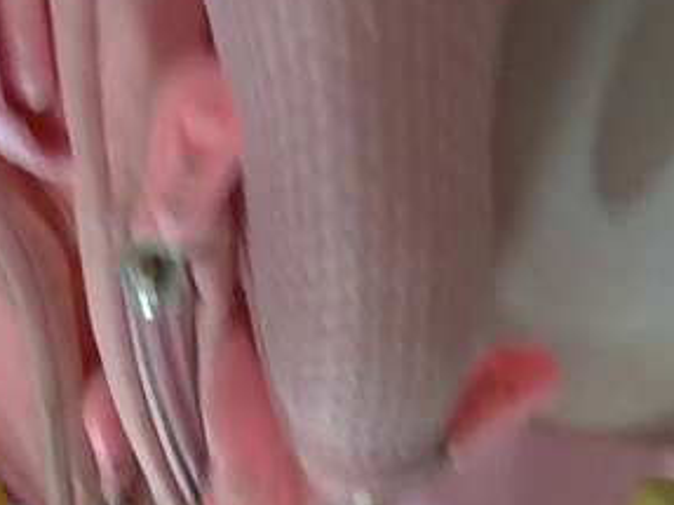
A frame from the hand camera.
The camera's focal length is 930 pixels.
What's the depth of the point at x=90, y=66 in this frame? 127 mm
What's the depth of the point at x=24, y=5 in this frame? 132 mm
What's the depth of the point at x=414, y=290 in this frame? 104 mm
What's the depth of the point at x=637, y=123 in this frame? 133 mm
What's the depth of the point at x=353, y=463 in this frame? 119 mm
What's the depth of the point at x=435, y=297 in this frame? 105 mm
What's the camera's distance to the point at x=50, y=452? 190 mm
